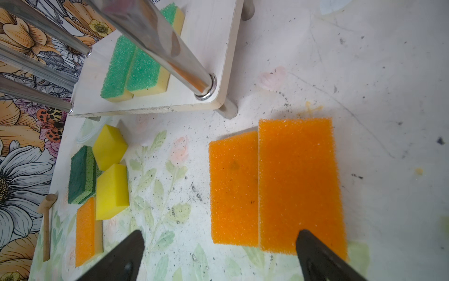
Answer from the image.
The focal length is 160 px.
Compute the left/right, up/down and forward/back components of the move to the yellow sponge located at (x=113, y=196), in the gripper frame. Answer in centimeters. 20.2 centimeters left, 12.3 centimeters down and 17.0 centimeters forward
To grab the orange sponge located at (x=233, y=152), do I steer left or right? right
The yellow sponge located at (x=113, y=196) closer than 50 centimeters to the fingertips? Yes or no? yes
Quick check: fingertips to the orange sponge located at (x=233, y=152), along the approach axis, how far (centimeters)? about 10.8 centimeters
